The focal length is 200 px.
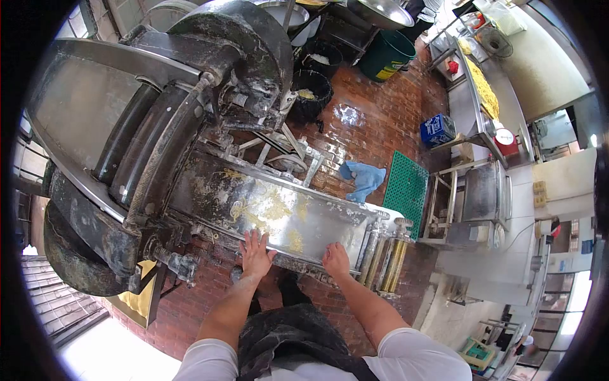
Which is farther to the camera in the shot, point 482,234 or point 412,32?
point 412,32

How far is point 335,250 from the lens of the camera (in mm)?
671

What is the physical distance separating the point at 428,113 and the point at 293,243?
8.084ft

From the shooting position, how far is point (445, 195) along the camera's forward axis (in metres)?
1.841

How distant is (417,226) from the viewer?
5.742ft

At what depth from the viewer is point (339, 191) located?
1519 millimetres

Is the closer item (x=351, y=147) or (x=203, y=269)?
(x=203, y=269)

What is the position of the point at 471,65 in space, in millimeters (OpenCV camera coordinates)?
(2025, -1615, 1466)

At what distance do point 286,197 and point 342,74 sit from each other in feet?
5.405

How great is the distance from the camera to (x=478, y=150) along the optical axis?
5.053 ft

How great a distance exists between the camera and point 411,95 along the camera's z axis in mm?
2106

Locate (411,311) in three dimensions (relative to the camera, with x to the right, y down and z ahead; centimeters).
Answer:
(104.3, 128.3, 159.5)

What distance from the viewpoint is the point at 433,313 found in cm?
151.0

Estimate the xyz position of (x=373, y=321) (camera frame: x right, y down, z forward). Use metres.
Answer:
(0.143, 0.310, 0.374)

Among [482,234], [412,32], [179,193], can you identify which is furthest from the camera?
[412,32]

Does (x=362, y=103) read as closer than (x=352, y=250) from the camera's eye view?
No

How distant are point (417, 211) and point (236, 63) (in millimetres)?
1964

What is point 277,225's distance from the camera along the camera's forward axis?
2.495ft

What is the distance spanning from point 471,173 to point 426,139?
664 millimetres

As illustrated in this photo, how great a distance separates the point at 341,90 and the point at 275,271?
1.755 metres

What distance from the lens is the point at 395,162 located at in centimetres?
178.0

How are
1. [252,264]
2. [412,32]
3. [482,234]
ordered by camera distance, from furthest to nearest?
[412,32], [482,234], [252,264]

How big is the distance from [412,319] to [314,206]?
1.941 meters
